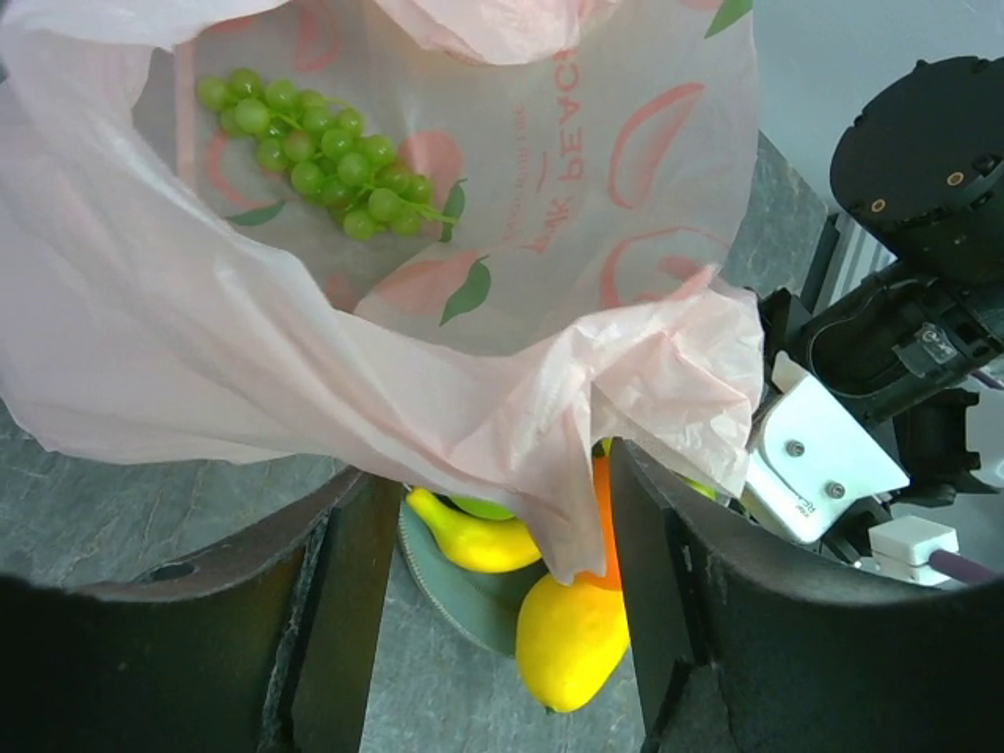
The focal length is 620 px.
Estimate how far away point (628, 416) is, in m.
0.173
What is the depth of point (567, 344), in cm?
14.3
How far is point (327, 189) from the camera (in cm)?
36.4
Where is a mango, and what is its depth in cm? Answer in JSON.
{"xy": [573, 636], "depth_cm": 34.6}
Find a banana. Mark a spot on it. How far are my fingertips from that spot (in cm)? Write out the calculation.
Where the fingertips would meet: at (503, 455), depth ≈ 14.9 cm
Banana: at (471, 543), depth ≈ 35.9 cm
Forward = object depth − fingertip depth = 35.9 − 14.9 = 21.0 cm
Right of the fingertips ≈ -2.1 cm
Down from the fingertips ≈ 7.8 cm
Straight-line distance = √(forward² + right² + down²) = √(21.0² + (-2.1)² + 7.8²) = 22.5 cm
